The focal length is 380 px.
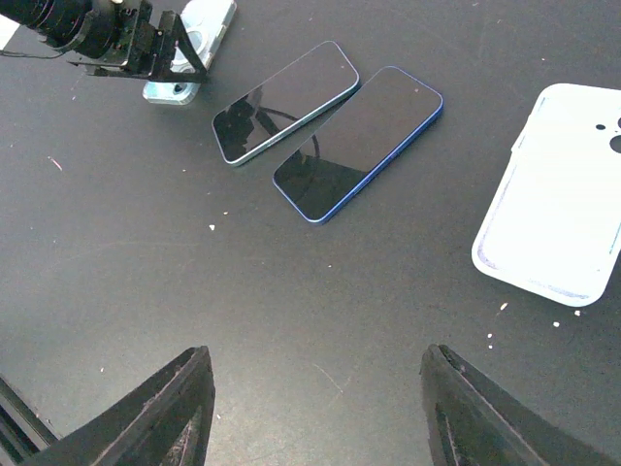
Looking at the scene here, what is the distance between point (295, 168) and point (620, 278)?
240 millimetres

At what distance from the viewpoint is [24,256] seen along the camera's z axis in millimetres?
435

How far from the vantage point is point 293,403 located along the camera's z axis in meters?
0.270

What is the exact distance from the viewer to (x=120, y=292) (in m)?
0.363

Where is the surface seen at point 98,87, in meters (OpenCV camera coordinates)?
(-0.278, -0.195, 0.501)

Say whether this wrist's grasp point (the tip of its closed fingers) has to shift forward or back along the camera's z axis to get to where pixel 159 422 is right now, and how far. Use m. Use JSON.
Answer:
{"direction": "back", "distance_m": 0.031}

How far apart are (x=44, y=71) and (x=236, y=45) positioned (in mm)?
352

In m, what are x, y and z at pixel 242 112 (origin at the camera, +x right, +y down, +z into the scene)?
(-0.064, -0.122, 0.378)

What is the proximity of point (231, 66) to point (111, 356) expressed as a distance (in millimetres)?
321

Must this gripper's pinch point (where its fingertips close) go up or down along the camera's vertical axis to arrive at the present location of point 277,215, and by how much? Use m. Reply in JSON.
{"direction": "up", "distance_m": 0.050}

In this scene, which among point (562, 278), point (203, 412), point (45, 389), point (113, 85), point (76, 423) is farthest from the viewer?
point (113, 85)

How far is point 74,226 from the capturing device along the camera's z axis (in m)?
0.421

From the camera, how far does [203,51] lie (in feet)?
1.409

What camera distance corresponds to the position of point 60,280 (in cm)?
40.0

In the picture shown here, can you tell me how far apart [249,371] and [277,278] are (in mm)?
74

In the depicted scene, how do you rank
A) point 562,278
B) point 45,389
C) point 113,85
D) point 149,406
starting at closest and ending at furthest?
point 149,406
point 562,278
point 45,389
point 113,85

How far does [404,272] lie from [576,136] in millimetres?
151

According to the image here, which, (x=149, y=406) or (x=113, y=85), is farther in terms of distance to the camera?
(x=113, y=85)

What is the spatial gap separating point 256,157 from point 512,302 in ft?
0.801

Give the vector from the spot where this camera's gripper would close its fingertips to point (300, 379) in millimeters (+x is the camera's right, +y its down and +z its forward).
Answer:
(-7, 71, 179)

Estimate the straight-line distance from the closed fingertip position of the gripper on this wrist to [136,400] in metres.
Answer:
0.044

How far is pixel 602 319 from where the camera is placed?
0.730 feet

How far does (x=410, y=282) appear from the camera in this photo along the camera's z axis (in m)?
0.270

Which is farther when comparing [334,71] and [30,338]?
[30,338]

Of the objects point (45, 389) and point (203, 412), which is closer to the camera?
point (203, 412)

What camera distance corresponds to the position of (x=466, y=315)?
250mm

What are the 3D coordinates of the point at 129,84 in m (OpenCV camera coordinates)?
(-0.224, -0.189, 0.477)
